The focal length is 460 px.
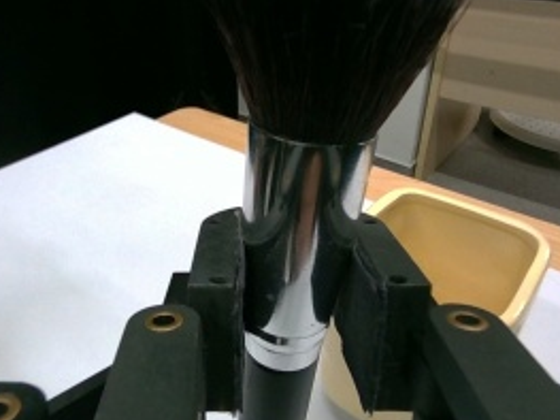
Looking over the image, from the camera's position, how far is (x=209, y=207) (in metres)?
0.441

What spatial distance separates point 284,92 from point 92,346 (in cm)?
28.9

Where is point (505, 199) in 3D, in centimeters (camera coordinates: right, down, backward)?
(73.6, -3.4, -156.4)

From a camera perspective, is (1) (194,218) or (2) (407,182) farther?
(2) (407,182)

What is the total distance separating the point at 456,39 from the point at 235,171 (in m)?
1.111

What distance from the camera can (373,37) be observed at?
2.42 inches

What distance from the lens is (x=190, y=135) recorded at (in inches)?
22.67

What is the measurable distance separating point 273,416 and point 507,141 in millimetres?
2018

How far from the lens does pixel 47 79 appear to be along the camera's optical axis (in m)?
1.182

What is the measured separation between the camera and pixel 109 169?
0.506 meters

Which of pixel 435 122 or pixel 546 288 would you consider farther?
pixel 435 122

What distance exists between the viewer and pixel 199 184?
0.479 metres

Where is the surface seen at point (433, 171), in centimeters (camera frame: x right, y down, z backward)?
(54.9, -13.7, -170.9)

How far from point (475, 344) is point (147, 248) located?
354 mm

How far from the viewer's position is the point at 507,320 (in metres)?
0.180

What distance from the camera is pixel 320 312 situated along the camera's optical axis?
9.4 cm

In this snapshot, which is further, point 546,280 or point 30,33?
point 30,33

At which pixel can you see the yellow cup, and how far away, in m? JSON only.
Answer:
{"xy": [458, 252], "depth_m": 0.259}
